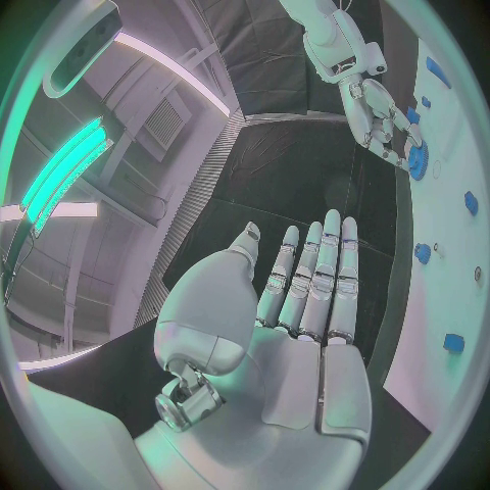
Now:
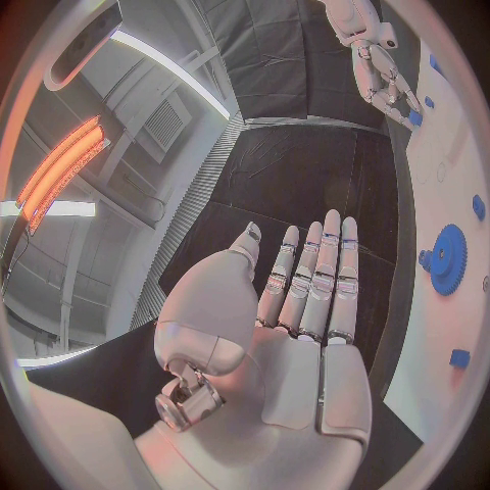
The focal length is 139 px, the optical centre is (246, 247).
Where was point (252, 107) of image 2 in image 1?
[252, 104]
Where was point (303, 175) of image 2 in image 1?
[304, 171]
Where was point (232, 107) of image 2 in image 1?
[232, 104]
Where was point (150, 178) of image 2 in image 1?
[151, 176]
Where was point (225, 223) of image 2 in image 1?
[227, 219]
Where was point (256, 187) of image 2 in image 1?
[257, 183]
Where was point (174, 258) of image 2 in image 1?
[176, 256]
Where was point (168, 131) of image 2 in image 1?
[169, 129]
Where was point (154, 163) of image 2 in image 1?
[155, 162]
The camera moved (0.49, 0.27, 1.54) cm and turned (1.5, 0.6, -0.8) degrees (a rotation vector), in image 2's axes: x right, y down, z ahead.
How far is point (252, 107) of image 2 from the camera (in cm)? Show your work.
Same point in image 1: (252, 104)
Lens distortion: small
Corrected for the turn = (252, 104) rotated by (-1.5, -0.6, 0.8) degrees = (252, 111)
Disparity in y = 111 − 107 = 4 px, too small to triangulate
Estimated depth ≈ 109.2 cm
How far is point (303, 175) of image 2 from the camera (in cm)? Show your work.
Same point in image 1: (304, 171)
Lens distortion: too large to triangulate
Estimated depth ≈ 80.7 cm
